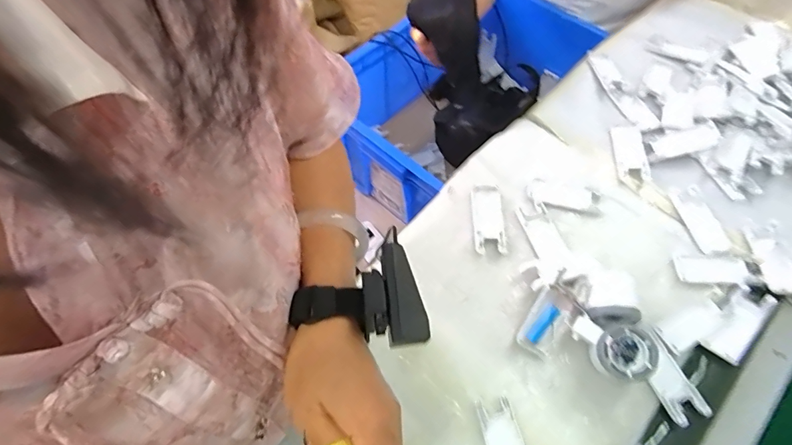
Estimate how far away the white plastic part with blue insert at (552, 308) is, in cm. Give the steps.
Edges: (577, 278), (521, 347)
Physical size: about 10.4 cm
Size in the image = sqrt((577 - 521)^2 + (347 - 278)^2) = 89 px
Focal length: about 420 px
Distance from the camera = focal length * physical size / size in the image = 420 * 10.4 / 89 = 49.1 cm
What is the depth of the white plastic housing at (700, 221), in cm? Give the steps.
Edges: (679, 190), (716, 253)
Physical size: about 10.0 cm
Size in the image = sqrt((716 - 679)^2 + (253 - 190)^2) = 73 px
Distance from the camera = focal length * physical size / size in the image = 420 * 10.0 / 73 = 57.5 cm
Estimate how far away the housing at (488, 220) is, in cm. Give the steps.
Edges: (477, 185), (484, 254)
Physical size: about 9.5 cm
Size in the image = sqrt((484 - 477)^2 + (254 - 185)^2) = 69 px
Distance from the camera = focal length * physical size / size in the image = 420 * 9.5 / 69 = 57.8 cm
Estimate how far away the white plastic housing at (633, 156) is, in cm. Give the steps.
Edges: (632, 126), (643, 180)
Physical size: about 8.2 cm
Size in the image = sqrt((643 - 632)^2 + (180 - 126)^2) = 55 px
Distance from the camera = focal length * physical size / size in the image = 420 * 8.2 / 55 = 62.6 cm
